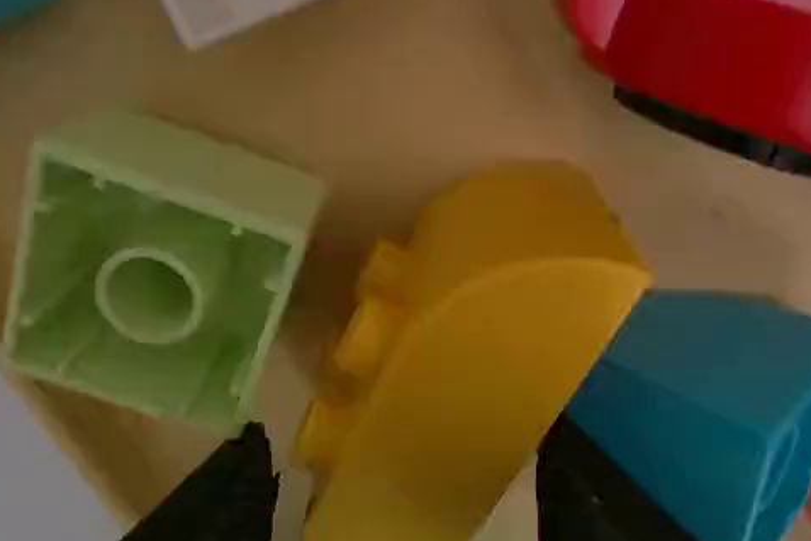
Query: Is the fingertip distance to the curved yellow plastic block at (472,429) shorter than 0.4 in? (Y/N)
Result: N
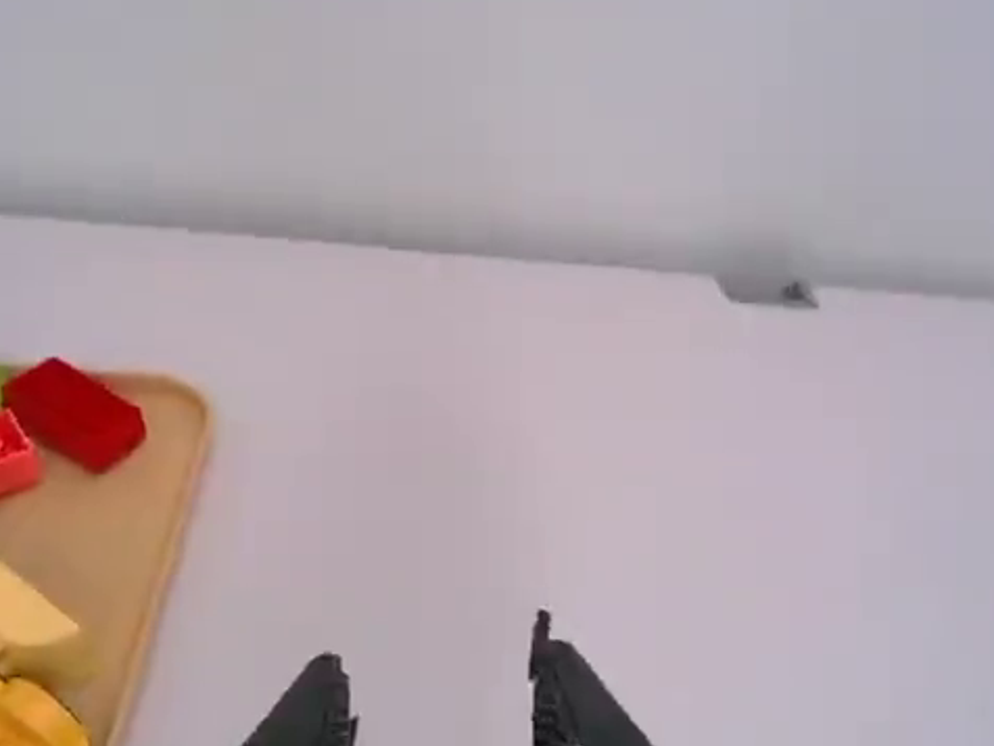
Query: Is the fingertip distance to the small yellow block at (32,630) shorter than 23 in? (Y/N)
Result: Y
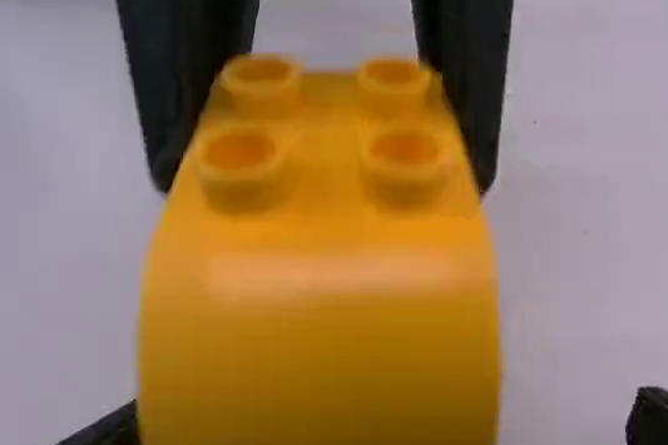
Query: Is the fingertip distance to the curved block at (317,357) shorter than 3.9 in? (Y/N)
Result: Y
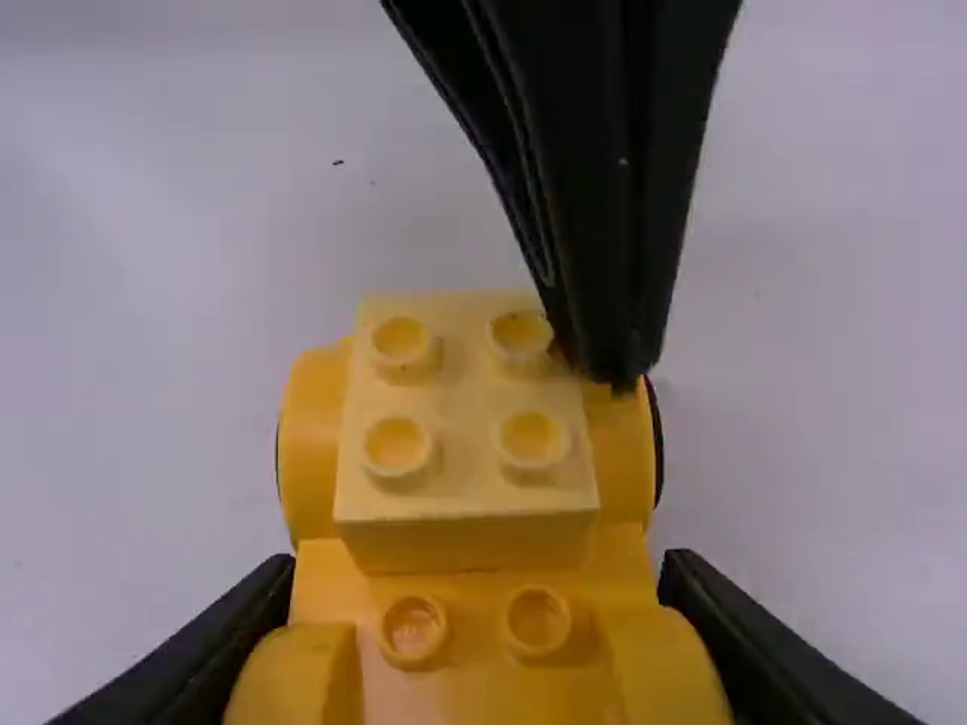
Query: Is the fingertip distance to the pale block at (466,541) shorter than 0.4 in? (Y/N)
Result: N
